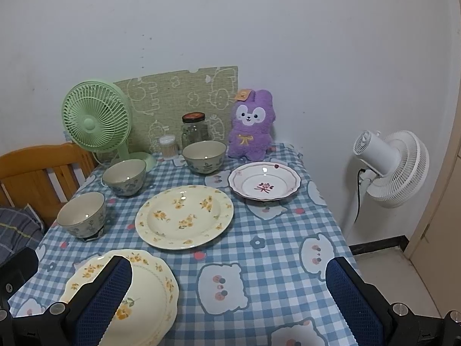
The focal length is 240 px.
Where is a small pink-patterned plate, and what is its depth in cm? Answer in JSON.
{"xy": [264, 182], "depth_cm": 59.8}
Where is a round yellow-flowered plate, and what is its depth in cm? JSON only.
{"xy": [182, 218], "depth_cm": 50.4}
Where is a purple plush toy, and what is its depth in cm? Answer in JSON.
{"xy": [250, 139], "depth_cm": 67.8}
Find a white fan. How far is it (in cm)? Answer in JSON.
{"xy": [396, 159], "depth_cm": 62.8}
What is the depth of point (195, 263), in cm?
40.4
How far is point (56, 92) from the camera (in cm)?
64.1
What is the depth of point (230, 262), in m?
0.402
